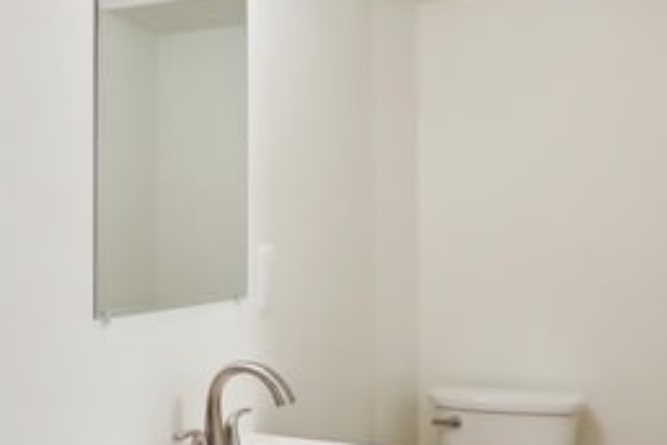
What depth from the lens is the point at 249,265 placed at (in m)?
1.74

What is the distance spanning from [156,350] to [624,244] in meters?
1.76

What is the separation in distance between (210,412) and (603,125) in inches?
70.9

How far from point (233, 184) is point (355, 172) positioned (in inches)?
31.3

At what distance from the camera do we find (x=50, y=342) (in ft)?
3.60

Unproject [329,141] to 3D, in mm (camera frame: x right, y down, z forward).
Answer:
(-22, -223, 2231)

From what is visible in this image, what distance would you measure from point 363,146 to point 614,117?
0.81 metres

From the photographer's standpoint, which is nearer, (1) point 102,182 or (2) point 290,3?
(1) point 102,182

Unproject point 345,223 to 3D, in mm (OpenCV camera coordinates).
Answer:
(21, 5, 2320)

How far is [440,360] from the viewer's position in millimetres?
2806

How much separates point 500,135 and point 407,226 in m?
0.43

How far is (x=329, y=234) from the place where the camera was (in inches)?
86.9

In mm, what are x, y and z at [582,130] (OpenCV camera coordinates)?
(777, -291, 2709)

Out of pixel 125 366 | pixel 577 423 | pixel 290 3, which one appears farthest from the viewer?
pixel 577 423

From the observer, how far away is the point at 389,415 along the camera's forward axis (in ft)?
8.51

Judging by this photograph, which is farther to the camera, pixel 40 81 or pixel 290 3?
pixel 290 3

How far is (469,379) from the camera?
109 inches

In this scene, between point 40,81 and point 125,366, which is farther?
point 125,366

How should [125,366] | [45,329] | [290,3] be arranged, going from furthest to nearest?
1. [290,3]
2. [125,366]
3. [45,329]

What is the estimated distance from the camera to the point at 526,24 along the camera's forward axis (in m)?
2.76

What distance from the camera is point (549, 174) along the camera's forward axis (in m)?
2.74

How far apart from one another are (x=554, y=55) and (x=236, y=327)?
1586 mm

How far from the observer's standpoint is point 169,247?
144 centimetres
